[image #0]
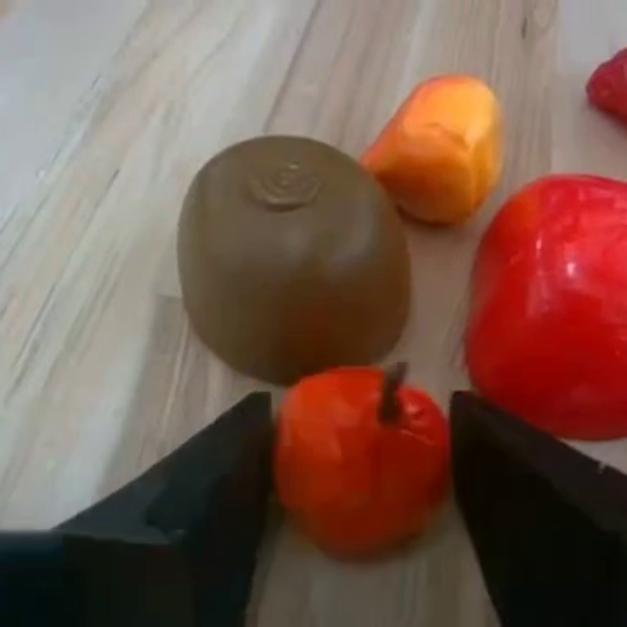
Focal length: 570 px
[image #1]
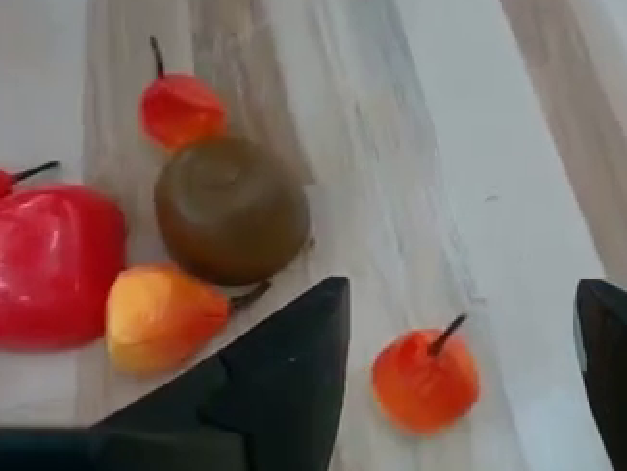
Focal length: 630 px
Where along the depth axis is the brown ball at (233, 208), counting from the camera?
19.4 cm

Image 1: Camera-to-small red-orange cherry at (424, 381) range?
17.1 cm

